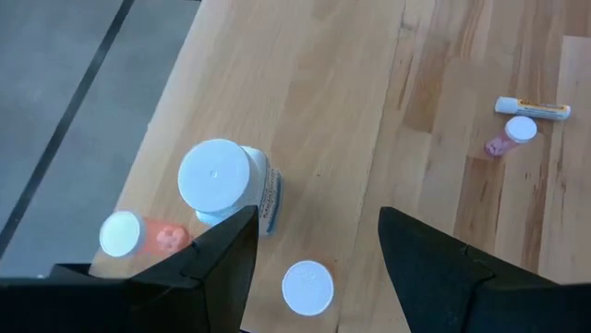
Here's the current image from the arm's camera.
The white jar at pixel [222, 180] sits 0.150 meters from the camera.
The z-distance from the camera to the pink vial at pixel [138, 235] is 0.171 meters.
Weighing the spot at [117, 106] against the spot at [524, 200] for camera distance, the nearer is the spot at [524, 200].
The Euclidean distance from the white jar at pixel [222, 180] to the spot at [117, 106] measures 1.656 meters.
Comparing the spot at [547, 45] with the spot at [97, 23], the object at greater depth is the spot at [97, 23].
